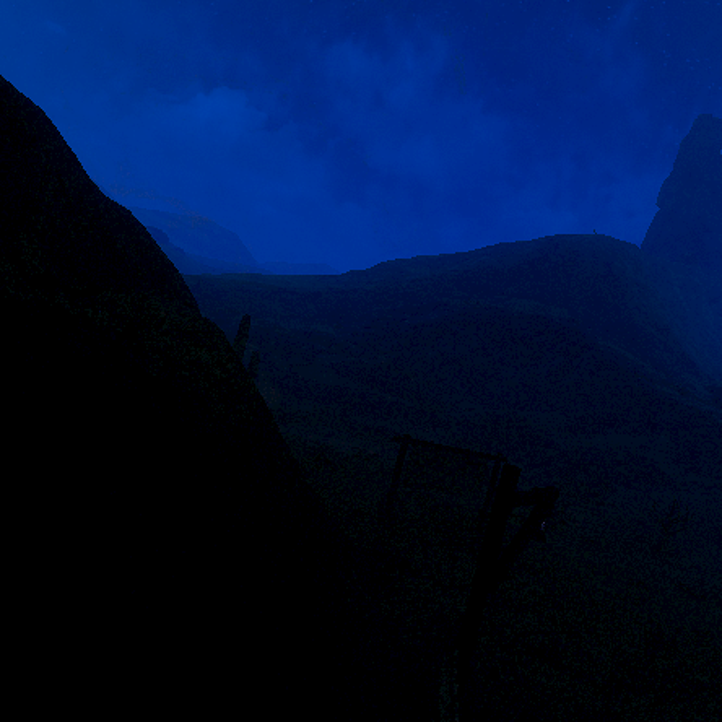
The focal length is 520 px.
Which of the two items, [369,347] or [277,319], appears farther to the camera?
[277,319]

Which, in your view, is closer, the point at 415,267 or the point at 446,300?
the point at 446,300

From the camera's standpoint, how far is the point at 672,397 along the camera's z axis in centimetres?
3257

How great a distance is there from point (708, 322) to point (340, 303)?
49.4 meters

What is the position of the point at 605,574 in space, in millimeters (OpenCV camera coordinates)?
(6400, 5604, 12907)

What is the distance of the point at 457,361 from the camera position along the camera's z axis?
36.2 meters

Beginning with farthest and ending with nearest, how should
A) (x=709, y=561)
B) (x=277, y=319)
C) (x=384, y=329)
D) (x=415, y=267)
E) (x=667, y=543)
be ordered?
(x=415, y=267) → (x=277, y=319) → (x=384, y=329) → (x=667, y=543) → (x=709, y=561)

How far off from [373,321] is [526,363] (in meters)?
13.6

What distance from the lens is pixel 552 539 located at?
1514 cm

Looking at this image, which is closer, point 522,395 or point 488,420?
point 488,420

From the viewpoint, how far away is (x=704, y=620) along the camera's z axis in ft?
37.0

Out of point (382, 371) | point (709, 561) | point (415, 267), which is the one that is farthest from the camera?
point (415, 267)

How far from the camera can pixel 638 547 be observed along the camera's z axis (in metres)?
16.5

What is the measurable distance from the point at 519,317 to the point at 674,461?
52.3 ft

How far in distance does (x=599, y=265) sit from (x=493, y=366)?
24430 millimetres

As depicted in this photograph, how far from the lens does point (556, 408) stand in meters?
32.5

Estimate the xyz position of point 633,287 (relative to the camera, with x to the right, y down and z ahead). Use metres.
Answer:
(27.94, -7.68, 50.97)

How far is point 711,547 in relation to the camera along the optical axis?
1832 cm

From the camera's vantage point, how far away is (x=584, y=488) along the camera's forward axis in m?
24.3

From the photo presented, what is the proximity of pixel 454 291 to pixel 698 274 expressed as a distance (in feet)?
152

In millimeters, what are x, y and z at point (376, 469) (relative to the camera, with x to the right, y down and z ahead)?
(576, 3937, 18966)

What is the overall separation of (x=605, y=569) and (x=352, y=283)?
48297 millimetres

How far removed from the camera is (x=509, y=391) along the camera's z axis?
35451 mm
